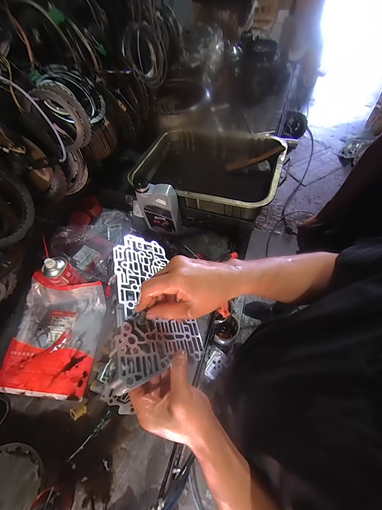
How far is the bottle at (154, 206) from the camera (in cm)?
69.6
